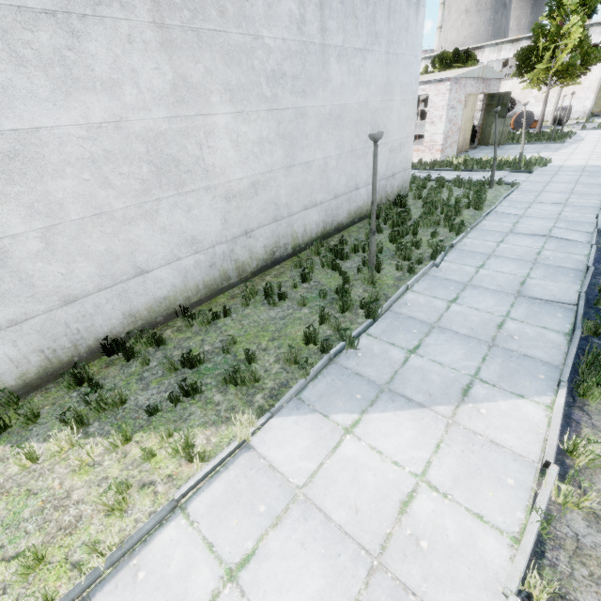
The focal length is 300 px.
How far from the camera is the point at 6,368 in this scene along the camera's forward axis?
4957 mm

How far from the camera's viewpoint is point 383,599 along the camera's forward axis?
268 cm

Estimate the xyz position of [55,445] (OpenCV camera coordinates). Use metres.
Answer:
(-3.35, 1.99, 4.12)

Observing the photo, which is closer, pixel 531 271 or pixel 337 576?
pixel 337 576

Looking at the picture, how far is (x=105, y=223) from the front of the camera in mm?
5414

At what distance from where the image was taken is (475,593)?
2660mm

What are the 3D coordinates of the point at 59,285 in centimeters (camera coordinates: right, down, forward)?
(-415, -27, 517)

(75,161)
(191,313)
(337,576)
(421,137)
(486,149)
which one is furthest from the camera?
(421,137)

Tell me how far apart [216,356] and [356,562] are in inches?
151

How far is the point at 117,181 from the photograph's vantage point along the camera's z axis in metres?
5.37

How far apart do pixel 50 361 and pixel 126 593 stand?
416cm

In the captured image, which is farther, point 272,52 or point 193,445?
point 272,52

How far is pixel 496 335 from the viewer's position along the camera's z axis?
5504 mm

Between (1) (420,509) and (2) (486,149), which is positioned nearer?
(1) (420,509)

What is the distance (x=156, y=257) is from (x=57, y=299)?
5.98 feet

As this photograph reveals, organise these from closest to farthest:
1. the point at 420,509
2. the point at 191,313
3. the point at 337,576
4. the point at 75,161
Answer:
the point at 337,576 < the point at 420,509 < the point at 75,161 < the point at 191,313

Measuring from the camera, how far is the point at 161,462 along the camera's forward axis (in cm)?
399

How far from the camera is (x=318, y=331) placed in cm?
579

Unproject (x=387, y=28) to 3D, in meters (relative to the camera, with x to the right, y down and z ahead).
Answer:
(2.80, -8.75, 9.67)

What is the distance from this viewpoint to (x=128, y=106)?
5.17 m

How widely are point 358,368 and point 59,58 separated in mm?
6540

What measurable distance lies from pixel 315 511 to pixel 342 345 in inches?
106

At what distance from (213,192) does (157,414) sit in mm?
4747
